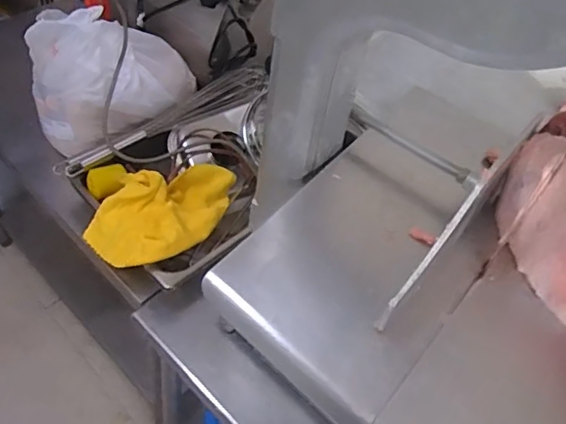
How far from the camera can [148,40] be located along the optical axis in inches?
45.11

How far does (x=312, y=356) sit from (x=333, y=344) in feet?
0.072

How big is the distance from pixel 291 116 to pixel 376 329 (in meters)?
0.224

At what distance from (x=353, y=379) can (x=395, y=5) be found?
307 millimetres

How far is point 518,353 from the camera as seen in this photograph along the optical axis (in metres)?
0.530

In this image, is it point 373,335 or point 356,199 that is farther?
point 356,199

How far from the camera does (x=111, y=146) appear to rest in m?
0.991

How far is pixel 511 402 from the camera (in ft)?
1.655

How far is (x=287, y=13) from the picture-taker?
48.5 centimetres

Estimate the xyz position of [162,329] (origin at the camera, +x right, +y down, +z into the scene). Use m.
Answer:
(-0.200, 0.185, 0.902)

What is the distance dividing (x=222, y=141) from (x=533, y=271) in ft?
2.043

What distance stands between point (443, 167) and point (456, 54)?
0.749 ft

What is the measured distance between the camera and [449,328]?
0.529 meters

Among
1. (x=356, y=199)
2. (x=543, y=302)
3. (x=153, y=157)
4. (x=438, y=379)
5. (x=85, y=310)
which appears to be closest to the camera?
(x=438, y=379)

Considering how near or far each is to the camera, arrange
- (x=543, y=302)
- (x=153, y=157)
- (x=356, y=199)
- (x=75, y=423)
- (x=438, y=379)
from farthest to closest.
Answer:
(x=75, y=423) → (x=153, y=157) → (x=356, y=199) → (x=543, y=302) → (x=438, y=379)

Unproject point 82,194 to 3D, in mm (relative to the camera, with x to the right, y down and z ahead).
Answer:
(-388, -36, 1021)

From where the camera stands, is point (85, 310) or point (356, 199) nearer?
point (356, 199)

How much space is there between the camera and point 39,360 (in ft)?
5.777

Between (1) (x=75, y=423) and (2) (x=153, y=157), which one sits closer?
(2) (x=153, y=157)

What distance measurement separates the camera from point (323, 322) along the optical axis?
1.715 feet

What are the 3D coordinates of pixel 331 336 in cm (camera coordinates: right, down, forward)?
(4.0, 10.8, 51.5)

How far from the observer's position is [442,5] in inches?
15.24

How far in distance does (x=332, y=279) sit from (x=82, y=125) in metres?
0.683
